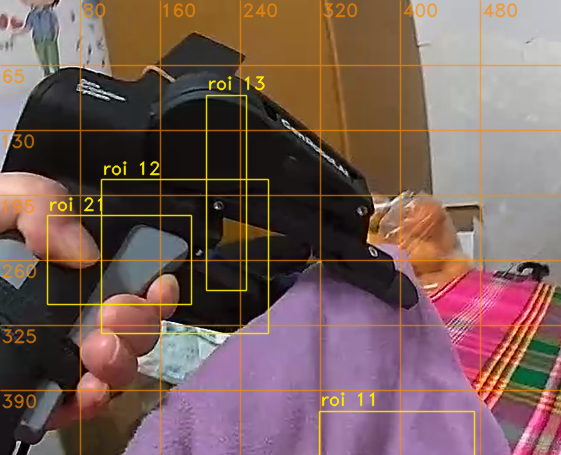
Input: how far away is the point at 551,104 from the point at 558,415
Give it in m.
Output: 1.274m.
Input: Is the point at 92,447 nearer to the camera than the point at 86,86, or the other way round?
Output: The point at 86,86.
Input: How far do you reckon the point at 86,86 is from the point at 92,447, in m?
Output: 1.323m.
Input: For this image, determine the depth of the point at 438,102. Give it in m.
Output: 1.598m.
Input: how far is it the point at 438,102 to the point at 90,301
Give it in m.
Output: 1.626m.
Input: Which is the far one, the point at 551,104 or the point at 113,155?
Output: The point at 551,104.
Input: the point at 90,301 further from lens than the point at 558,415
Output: No.
